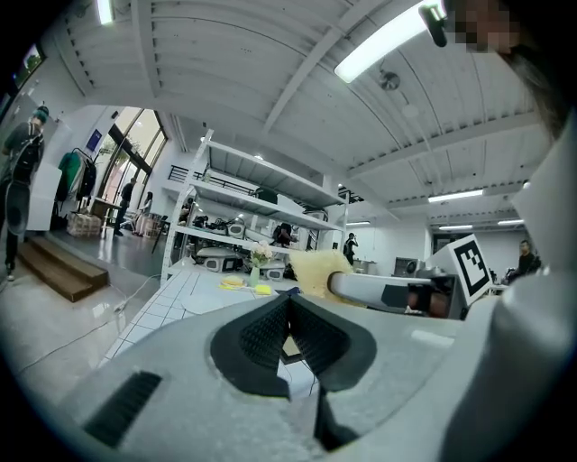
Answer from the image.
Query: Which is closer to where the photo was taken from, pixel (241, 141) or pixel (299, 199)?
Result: Pixel (299, 199).
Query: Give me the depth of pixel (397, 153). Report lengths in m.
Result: Around 1.8 m.
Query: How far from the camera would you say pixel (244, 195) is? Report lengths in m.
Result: Around 1.2 m.
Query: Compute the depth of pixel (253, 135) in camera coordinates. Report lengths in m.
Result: Around 1.9 m.
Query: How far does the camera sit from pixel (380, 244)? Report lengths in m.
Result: Around 4.7 m.
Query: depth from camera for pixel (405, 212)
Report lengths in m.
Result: Around 4.0 m.
